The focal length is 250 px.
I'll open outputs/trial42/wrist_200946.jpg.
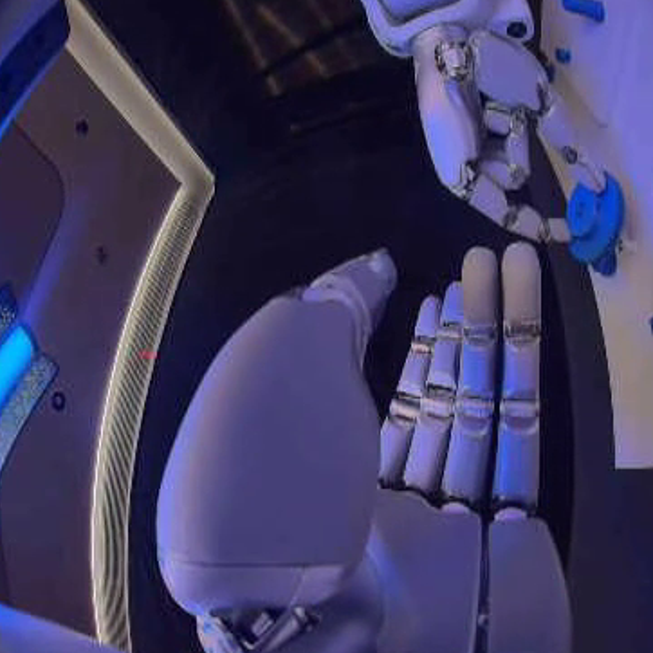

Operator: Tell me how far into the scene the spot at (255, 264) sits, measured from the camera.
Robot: Close to 104.3cm.
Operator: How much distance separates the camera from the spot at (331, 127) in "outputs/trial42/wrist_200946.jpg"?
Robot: About 120.0cm from the camera.
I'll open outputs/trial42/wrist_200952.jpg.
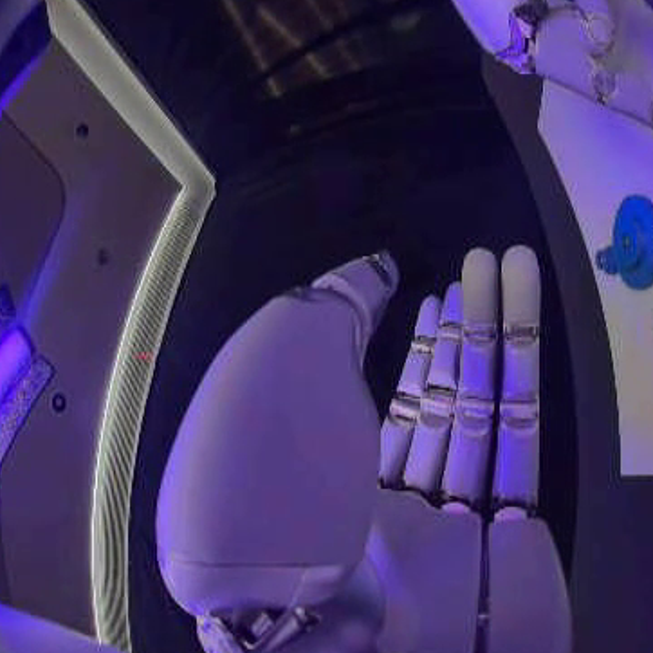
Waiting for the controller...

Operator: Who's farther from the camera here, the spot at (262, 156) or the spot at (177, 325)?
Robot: the spot at (262, 156)
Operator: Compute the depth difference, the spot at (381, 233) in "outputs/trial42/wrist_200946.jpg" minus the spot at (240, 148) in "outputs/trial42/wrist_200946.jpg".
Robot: Depth difference is -68.7cm.
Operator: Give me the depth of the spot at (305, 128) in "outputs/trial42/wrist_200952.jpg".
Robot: Approximately 131.2cm.
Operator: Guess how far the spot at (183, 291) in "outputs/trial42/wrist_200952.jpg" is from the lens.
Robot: I'd say 129.8cm.
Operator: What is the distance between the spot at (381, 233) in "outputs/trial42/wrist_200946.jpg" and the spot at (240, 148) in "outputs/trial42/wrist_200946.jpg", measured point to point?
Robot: 127.5cm
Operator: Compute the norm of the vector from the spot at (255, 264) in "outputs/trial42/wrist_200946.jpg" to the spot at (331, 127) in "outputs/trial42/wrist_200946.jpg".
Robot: I'd say 75.8cm.
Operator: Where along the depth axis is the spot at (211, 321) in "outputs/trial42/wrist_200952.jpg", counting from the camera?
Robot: 105.4cm or so.
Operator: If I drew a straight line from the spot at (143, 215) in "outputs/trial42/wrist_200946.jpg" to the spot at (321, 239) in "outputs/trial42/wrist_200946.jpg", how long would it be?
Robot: About 120.6cm.
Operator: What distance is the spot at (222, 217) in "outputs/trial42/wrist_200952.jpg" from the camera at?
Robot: 137.6cm or so.
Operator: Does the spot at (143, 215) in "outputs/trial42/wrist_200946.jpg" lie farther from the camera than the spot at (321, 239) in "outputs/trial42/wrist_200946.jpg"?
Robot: Yes.
